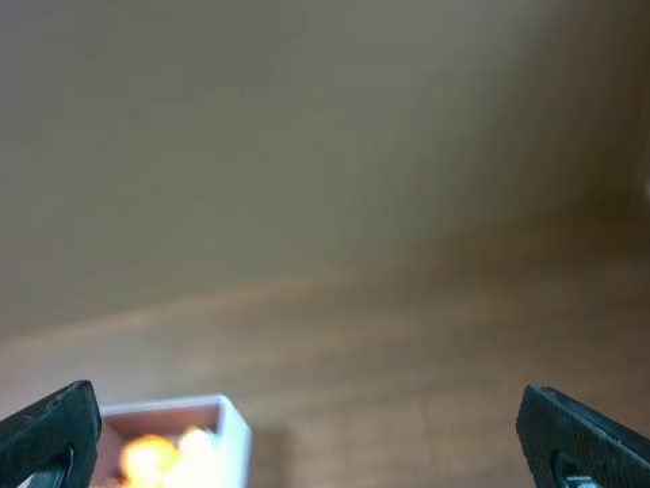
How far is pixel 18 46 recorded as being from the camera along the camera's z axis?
1.662ft

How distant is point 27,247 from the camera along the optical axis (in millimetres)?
705

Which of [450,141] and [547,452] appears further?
[450,141]

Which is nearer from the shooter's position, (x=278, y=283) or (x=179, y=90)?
(x=179, y=90)

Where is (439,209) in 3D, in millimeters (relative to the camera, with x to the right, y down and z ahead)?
(197, -60, 761)

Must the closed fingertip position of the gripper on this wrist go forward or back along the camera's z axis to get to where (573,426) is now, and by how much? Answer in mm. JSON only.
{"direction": "back", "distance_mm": 18}

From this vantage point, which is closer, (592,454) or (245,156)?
(592,454)

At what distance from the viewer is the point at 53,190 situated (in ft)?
2.108

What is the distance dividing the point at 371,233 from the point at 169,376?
413 millimetres

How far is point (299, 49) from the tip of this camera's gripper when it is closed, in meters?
0.537

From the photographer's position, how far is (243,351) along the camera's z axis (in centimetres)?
71.7

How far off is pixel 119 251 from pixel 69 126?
0.228 meters

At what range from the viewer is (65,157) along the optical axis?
610mm

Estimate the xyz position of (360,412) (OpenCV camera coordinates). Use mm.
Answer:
(49, 230, 599)

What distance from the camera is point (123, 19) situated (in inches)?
19.77

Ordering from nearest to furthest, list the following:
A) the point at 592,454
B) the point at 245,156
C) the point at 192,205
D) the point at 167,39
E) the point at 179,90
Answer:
the point at 592,454 < the point at 167,39 < the point at 179,90 < the point at 245,156 < the point at 192,205

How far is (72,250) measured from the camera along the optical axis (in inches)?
28.29

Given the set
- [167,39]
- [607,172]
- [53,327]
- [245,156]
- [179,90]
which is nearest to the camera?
[167,39]

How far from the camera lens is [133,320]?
2.706 ft

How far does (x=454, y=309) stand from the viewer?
27.30 inches

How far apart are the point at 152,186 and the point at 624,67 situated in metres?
0.712

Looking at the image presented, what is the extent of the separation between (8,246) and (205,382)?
389mm

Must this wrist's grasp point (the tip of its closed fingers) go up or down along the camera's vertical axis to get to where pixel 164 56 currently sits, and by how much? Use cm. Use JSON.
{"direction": "up", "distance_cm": 26.6}

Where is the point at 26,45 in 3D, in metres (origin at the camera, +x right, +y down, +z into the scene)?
(-0.351, -0.233, 0.506)

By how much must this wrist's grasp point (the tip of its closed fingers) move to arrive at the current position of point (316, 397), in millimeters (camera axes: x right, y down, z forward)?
(-11, 186, 535)

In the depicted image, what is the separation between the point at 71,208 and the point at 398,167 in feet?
1.676

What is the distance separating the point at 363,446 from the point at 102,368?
478 mm
